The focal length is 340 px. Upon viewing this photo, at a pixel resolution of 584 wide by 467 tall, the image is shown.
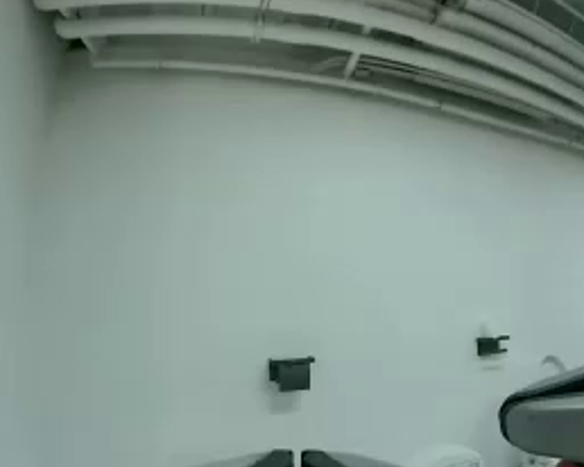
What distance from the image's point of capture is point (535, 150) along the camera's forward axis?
2.236 meters

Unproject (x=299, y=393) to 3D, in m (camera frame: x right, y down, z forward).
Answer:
(0.034, 0.678, 1.349)

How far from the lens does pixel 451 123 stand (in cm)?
204.8

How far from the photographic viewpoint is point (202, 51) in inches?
68.35

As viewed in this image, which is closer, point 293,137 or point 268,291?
point 268,291

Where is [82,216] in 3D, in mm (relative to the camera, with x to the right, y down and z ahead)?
(-900, -93, 1351)

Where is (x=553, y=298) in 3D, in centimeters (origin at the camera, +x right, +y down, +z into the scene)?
(170.6, 37.2, 188.1)

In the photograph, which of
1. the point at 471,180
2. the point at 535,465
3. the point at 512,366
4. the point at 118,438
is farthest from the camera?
the point at 471,180

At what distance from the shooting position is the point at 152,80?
163.0cm

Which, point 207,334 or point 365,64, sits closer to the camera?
point 207,334

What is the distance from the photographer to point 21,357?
1.090 metres

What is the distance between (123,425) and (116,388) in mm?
150

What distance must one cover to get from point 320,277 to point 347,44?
1114 millimetres

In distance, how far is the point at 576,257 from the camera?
2.055 m

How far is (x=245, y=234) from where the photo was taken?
1.502m

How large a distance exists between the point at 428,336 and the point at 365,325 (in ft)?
1.179

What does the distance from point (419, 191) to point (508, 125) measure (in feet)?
3.125

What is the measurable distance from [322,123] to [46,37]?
4.616 ft

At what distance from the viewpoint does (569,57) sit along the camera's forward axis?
1.691 meters

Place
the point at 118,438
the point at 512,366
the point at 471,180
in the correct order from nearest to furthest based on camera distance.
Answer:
the point at 118,438, the point at 512,366, the point at 471,180

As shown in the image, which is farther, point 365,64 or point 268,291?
point 365,64

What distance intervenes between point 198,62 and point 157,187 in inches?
26.76

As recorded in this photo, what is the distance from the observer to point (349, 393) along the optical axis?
1.398 meters
